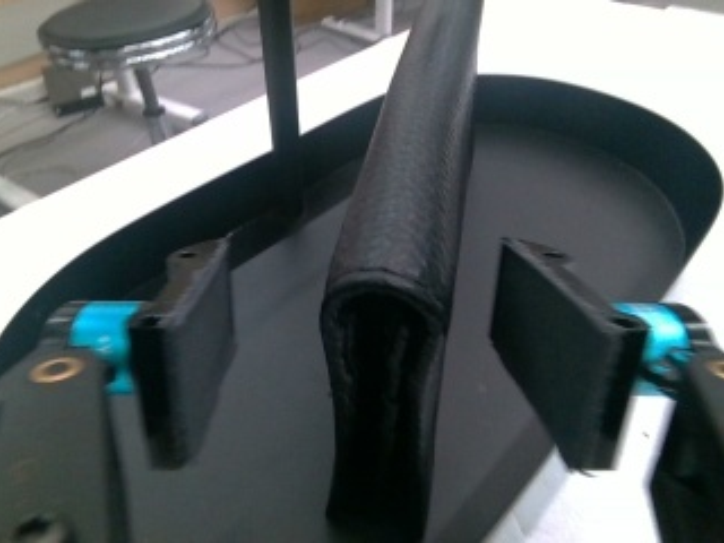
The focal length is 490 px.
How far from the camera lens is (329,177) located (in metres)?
0.248

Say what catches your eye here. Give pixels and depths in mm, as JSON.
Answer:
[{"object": "thin black T-shaped stand", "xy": [279, 78], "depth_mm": 182}, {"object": "black leather wallet", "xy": [401, 227], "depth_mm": 67}, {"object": "black oval tray", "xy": [636, 191], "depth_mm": 239}]

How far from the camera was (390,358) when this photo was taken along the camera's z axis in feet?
0.223

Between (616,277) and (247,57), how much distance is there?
2121 mm

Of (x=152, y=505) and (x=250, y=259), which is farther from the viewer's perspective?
(x=250, y=259)

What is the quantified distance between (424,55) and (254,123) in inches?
9.51

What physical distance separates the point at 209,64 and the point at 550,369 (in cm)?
220.1

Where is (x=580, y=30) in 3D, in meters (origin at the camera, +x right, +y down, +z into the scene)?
(0.174, -0.193, 0.406)

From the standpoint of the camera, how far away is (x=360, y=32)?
2127mm

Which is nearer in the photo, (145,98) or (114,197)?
(114,197)

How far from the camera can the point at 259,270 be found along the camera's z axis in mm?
204

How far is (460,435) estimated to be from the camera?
0.502 ft

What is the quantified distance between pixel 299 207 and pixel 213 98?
1.716 m

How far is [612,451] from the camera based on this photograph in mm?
70

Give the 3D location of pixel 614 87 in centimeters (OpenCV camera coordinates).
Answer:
(16.1, -11.9, 32.8)

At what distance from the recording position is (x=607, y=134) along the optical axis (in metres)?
0.251

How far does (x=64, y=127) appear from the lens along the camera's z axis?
1.621 meters

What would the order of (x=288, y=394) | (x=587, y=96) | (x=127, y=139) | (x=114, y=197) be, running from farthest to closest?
(x=127, y=139)
(x=114, y=197)
(x=587, y=96)
(x=288, y=394)
